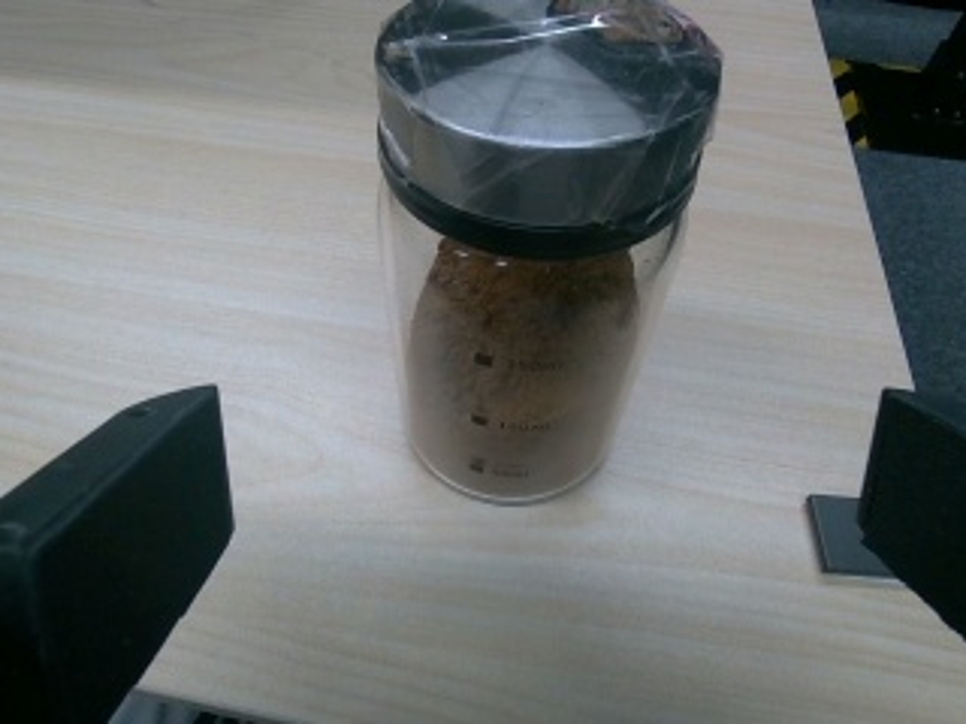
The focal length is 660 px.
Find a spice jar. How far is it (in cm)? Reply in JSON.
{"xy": [547, 98], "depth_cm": 8.4}
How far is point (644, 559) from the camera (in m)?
0.14
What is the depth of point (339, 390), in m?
0.17
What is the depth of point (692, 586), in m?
0.14
